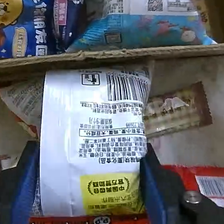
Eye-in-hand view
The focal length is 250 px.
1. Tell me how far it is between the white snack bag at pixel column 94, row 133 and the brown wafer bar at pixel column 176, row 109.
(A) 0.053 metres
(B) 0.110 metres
B
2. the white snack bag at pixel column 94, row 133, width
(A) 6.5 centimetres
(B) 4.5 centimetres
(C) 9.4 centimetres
B
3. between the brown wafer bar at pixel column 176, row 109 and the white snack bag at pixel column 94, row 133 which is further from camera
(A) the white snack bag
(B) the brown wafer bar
B
